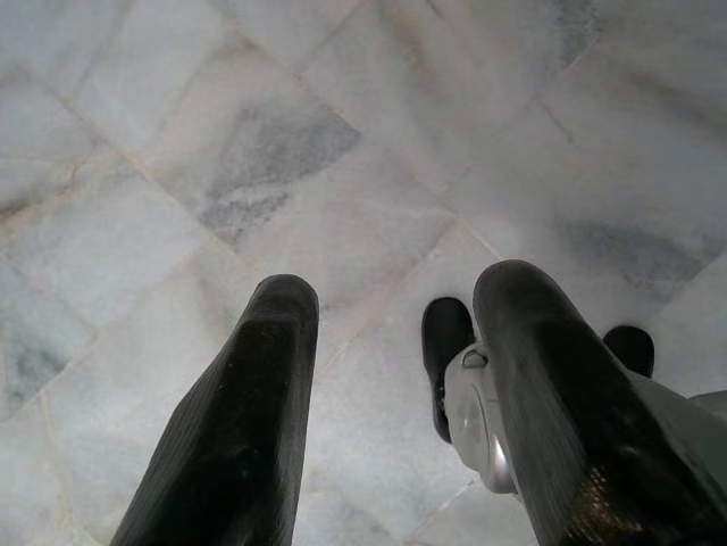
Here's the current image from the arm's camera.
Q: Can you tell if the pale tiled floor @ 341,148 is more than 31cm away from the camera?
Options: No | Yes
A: Yes
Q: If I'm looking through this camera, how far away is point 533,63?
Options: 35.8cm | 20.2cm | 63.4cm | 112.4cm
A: 63.4cm
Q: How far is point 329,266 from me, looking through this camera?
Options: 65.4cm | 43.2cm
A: 65.4cm
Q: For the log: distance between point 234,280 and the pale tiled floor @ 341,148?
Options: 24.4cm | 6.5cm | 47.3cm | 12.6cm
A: 24.4cm
